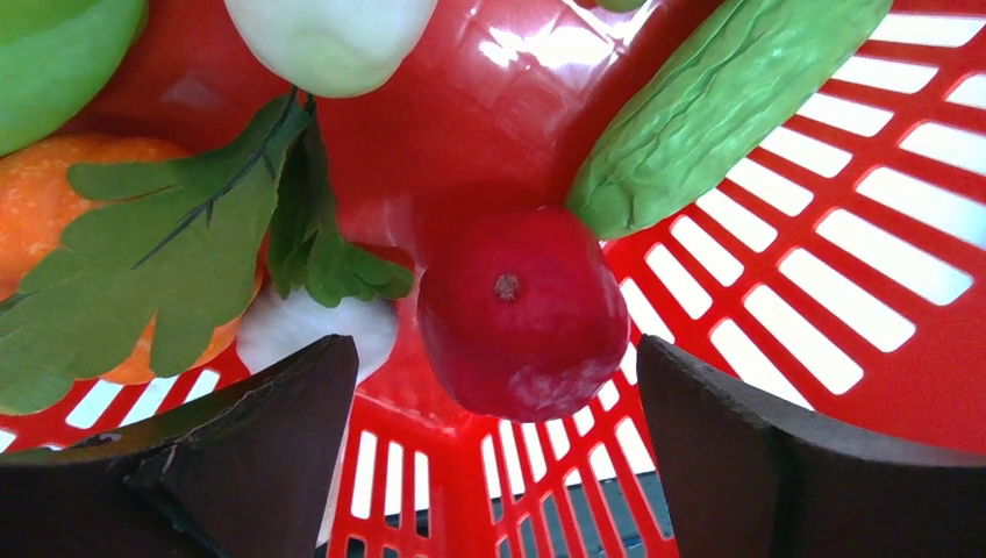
<question>Suppose something hits the green leaf on the side next to the white radish. Does the green leaf move left or right in the image?</question>
<answer>left</answer>
<question>If a robot told to pick up whichever of the orange fruit at column 47, row 198 or the red fruit at column 516, row 314 is on the left grabbed the wrong one, which did it grab?</question>
<answer>the red fruit</answer>
<question>If the green leaf tows the red fruit at column 516, row 314 behind it, which way is the pair heading in the image, right or left?</question>
<answer>left</answer>
<question>If the white radish shifted slightly right in the frame, would the horizontal distance between the white radish and the orange fruit at column 47, row 198 shrink?</question>
<answer>no</answer>
